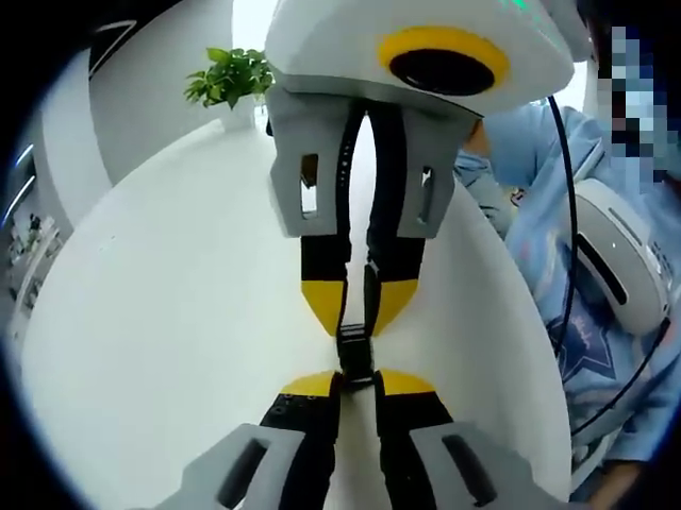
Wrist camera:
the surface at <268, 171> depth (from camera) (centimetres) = 32.2
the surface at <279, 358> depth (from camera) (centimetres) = 13.0
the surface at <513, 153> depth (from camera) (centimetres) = 20.6
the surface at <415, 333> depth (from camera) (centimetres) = 14.2
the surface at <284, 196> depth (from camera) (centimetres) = 8.6
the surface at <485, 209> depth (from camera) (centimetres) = 78.2
